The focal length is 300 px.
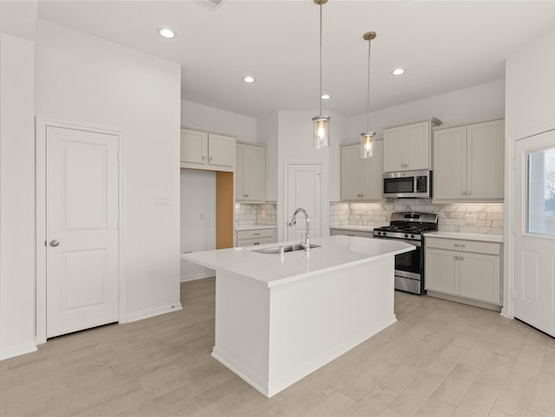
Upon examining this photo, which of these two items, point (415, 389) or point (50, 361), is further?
point (50, 361)

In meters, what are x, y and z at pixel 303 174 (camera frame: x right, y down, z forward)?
(0.48, -0.62, 5.45)

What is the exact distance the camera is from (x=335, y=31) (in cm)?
298

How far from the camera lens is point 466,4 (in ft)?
8.25

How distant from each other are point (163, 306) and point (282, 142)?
3.30 meters

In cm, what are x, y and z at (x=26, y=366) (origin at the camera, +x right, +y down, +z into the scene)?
(-199, 125, 245)

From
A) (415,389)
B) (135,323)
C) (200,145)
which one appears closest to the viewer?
(415,389)

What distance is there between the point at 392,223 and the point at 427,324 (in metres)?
2.00

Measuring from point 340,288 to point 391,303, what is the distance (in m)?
1.03

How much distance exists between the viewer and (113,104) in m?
3.24

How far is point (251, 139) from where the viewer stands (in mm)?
5891

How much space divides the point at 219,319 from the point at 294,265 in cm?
89

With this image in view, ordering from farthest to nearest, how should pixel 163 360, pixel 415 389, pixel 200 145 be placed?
pixel 200 145 → pixel 163 360 → pixel 415 389

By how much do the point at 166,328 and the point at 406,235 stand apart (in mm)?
3356

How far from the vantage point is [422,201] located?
4779 millimetres

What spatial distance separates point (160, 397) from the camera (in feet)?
6.66

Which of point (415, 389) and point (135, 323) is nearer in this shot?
point (415, 389)

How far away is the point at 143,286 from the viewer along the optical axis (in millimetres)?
3471

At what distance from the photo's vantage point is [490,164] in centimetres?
384

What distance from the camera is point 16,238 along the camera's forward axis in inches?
105

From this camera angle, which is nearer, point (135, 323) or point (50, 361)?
point (50, 361)

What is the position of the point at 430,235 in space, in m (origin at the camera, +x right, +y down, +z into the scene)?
(2.13, 0.38, 4.17)

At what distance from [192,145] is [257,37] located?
195 cm
